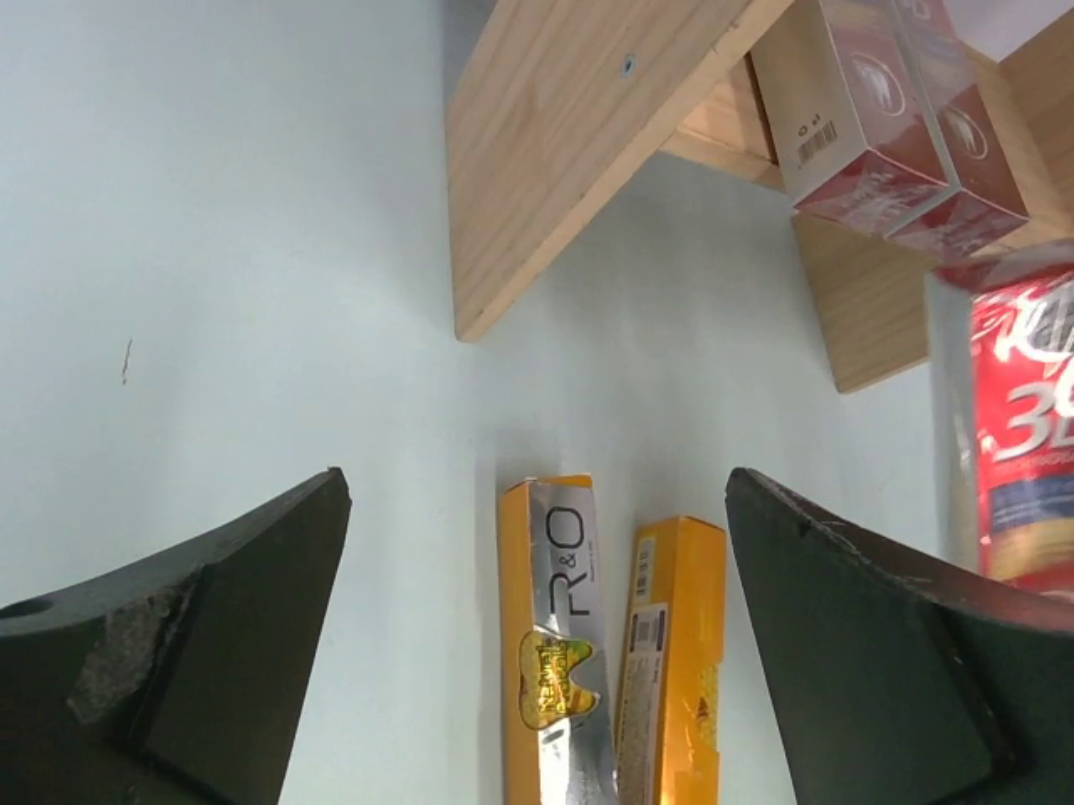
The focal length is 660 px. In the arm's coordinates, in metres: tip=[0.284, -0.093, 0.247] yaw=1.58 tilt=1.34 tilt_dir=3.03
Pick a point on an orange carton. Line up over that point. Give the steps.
Orange carton: pixel (668, 695)
Spot straight below the gripper: (327, 612)
Gap right in the picture ~ 0.186 m
Gap up in the picture ~ -0.041 m
Picture right, in the arm's axes = (cos(yaw), sin(yaw)) = (cos(1.58), sin(1.58)) = (-0.009, 1.000)
Picture up, in the arm's axes = (-sin(yaw), cos(yaw)) = (-1.000, -0.009)
Move = gap right * picture right + gap up * picture up = 0.186 * (-0.009, 1.000) + (-0.041) * (-1.000, -0.009) = (0.039, 0.186) m
Target = tip + move = (0.284, -0.093) + (0.039, 0.186) = (0.323, 0.093) m
Length of the move = sqrt(0.039**2 + 0.186**2) = 0.190 m
Already lined up (within 0.02 m)? 0.190 >= 0.02, so no
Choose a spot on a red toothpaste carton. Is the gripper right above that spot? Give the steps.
Red toothpaste carton: pixel (1001, 311)
Spot straight below the gripper: (327, 612)
Gap right in the picture ~ 0.174 m
Gap up in the picture ~ 0.081 m
Picture right, in the arm's axes = (cos(yaw), sin(yaw)) = (cos(1.58), sin(1.58)) = (-0.009, 1.000)
Picture up, in the arm's axes = (-sin(yaw), cos(yaw)) = (-1.000, -0.009)
Move = gap right * picture right + gap up * picture up = 0.174 * (-0.009, 1.000) + 0.081 * (-1.000, -0.009) = (-0.083, 0.173) m
Target = tip + move = (0.284, -0.093) + (-0.083, 0.173) = (0.201, 0.080) m
Length of the move = sqrt((-0.083)**2 + 0.173**2) = 0.192 m
Lined up (within 0.02 m)? 0.192 >= 0.02, so no
